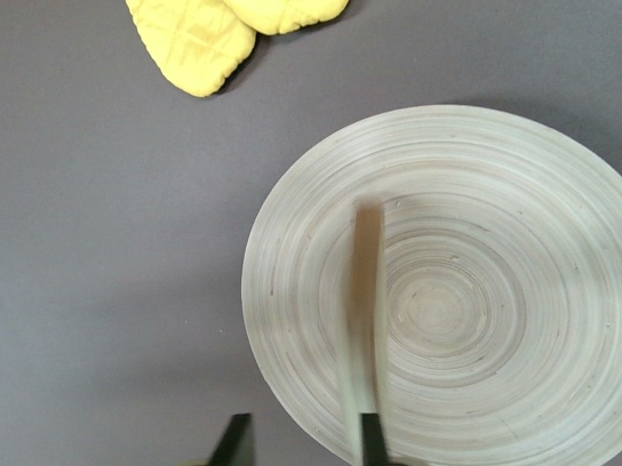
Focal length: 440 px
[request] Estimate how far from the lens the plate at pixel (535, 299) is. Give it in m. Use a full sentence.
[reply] The plate at pixel (535, 299) lies at roughly 0.301 m from the camera.
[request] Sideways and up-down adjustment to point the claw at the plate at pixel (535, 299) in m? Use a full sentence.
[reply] To center the plate at pixel (535, 299) on the tool axis, the gripper moves 0.150 m to the right and 0.027 m up.
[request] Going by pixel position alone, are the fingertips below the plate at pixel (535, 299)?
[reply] Yes.
